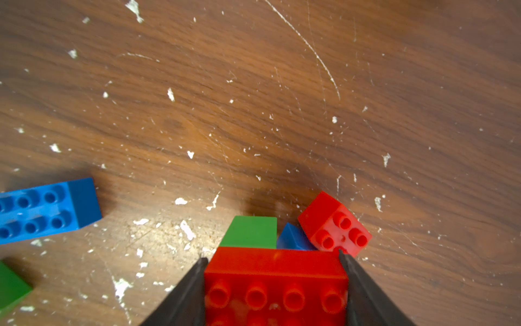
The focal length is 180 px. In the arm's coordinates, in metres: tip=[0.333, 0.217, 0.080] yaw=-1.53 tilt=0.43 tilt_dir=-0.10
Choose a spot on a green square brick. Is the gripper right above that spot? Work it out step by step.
Green square brick: pixel (252, 231)
Going straight down, the gripper lands at: (270, 268)
Offset right in the picture ≈ -0.010 m
Offset up in the picture ≈ 0.010 m
Picture right, in the arm's axes = (cos(yaw), sin(yaw)) = (cos(-1.53), sin(-1.53)) = (0.041, -0.999)
Picture up, in the arm's axes = (-sin(yaw), cos(yaw)) = (0.999, 0.041)
Move = offset right · picture right + offset up · picture up = -0.010 · (0.041, -0.999) + 0.010 · (0.999, 0.041) = (0.010, 0.010) m
Goal = tip + move = (0.333, 0.217) + (0.010, 0.010) = (0.343, 0.227) m
Distance to move = √(0.010² + 0.010²) = 0.014 m
Lined up (within 0.02 m)? 0.014 < 0.02, so yes
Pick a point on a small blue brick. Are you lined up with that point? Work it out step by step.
Small blue brick: pixel (294, 240)
Going straight down, the gripper lands at: (270, 268)
Offset right in the picture ≈ 0.018 m
Offset up in the picture ≈ 0.000 m
Picture right, in the arm's axes = (cos(yaw), sin(yaw)) = (cos(-1.53), sin(-1.53)) = (0.041, -0.999)
Picture up, in the arm's axes = (-sin(yaw), cos(yaw)) = (0.999, 0.041)
Move = offset right · picture right + offset up · picture up = 0.018 · (0.041, -0.999) + 0.000 · (0.999, 0.041) = (0.001, -0.018) m
Goal = tip + move = (0.333, 0.217) + (0.001, -0.018) = (0.334, 0.199) m
Distance to move = √(0.001² + (-0.018)²) = 0.018 m
Lined up (within 0.02 m)? 0.018 < 0.02, so yes
